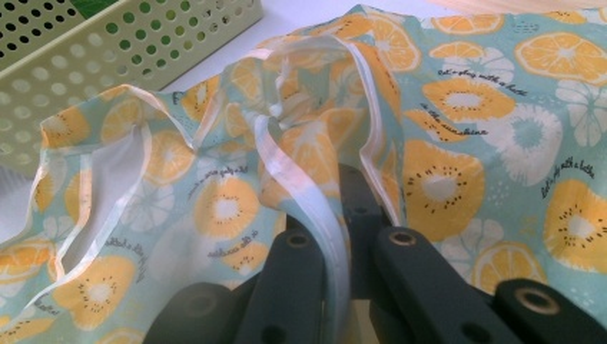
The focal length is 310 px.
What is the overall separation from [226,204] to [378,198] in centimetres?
13.9

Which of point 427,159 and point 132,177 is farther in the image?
point 132,177

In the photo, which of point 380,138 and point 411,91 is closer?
point 380,138

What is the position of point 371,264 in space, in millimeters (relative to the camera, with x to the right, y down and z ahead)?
(17, 23, 76)

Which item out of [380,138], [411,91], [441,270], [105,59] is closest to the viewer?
[441,270]

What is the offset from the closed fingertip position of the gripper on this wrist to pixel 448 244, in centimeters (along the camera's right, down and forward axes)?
(6.9, 3.2, 5.3)

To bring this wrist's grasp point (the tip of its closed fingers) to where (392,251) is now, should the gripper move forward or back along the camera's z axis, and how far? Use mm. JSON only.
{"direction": "back", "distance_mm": 46}

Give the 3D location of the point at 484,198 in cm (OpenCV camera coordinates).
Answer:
(9.6, 1.4, 16.4)

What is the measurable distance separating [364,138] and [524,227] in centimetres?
11.2

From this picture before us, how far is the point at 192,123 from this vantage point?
0.242 metres

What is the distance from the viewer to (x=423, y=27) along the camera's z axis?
22.7cm

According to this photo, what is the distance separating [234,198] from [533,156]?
0.585 ft

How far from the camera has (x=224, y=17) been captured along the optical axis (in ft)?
0.961

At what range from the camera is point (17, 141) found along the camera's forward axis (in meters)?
0.238

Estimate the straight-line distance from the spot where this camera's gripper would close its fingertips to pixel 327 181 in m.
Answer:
0.023

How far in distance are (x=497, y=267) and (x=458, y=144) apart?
6.7 cm

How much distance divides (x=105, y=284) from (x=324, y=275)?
193 millimetres

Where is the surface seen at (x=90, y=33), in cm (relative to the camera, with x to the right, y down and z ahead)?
(-15.6, -10.1, 22.7)

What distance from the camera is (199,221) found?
0.208 meters

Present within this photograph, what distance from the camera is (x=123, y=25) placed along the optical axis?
23.8cm

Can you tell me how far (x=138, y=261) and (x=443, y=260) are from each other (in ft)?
0.655

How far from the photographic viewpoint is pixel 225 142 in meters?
0.226

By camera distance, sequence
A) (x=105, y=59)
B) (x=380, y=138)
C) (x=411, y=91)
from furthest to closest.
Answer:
(x=105, y=59) > (x=411, y=91) > (x=380, y=138)

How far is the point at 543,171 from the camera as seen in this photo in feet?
0.539

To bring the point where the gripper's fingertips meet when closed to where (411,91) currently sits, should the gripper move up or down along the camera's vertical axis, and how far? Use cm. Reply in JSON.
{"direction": "up", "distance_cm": 5.8}

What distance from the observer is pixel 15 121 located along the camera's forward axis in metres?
0.229

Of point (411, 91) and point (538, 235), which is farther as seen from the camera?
point (411, 91)
